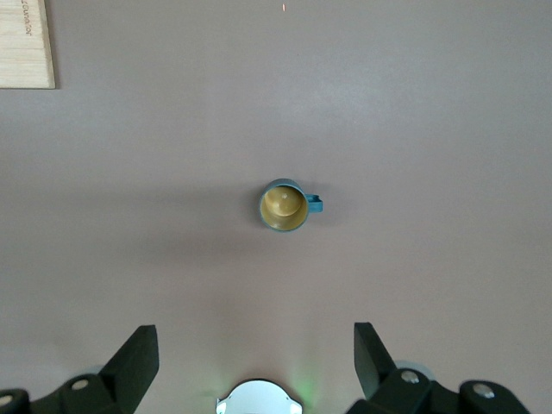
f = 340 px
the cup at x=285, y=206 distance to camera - 63.9 centimeters.
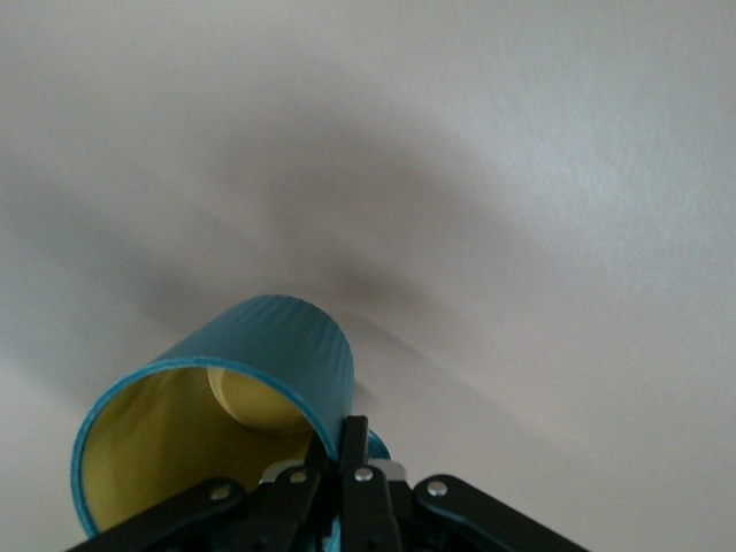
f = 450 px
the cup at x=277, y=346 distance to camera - 14.7 centimeters.
